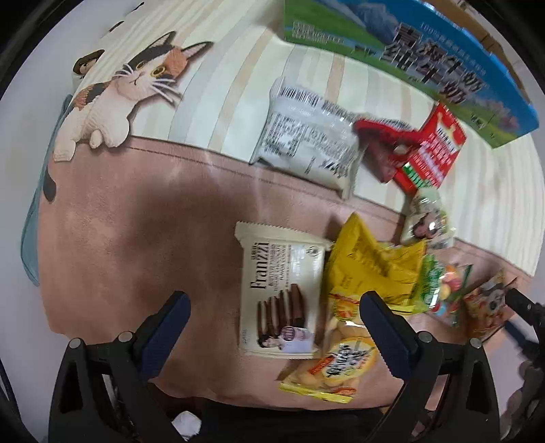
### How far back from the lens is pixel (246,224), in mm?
181 millimeters

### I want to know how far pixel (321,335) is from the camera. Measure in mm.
176 millimeters

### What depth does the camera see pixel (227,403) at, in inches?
7.4 inches

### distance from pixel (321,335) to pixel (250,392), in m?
0.118 meters

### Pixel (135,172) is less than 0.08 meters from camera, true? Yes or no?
No

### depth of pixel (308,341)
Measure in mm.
174 millimeters

